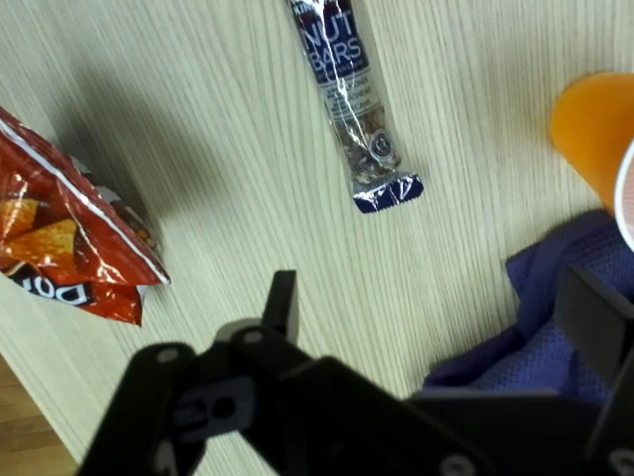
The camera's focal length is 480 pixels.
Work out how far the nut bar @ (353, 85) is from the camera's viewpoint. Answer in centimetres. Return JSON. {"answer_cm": 27.9}
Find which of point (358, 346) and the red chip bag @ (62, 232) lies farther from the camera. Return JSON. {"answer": "point (358, 346)"}
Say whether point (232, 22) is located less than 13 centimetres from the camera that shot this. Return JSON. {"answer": false}
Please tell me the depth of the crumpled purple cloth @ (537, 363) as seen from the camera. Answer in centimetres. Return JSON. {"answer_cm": 30.8}
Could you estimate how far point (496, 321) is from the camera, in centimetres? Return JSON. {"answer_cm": 37.1}
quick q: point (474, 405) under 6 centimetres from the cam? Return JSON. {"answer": false}
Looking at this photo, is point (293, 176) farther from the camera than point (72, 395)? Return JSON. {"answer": false}
